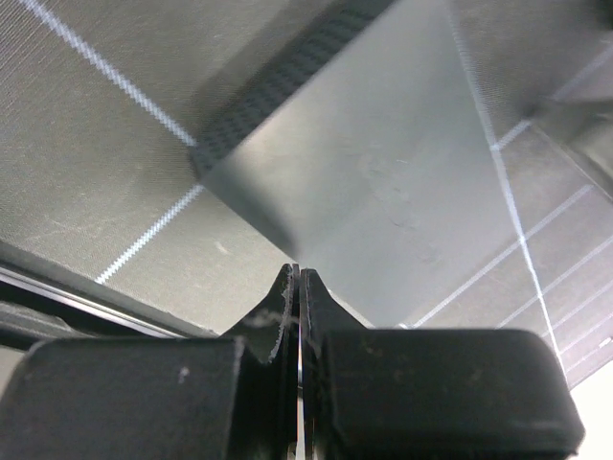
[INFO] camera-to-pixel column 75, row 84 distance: 113 millimetres.
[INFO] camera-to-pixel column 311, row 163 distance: 136 millimetres.
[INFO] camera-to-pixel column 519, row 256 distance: 287 millimetres.
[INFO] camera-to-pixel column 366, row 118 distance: 133 millimetres.
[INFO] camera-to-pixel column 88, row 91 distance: 116 millimetres.
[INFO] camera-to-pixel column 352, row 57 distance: 120 millimetres.
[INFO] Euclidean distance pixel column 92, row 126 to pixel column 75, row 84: 13 millimetres.
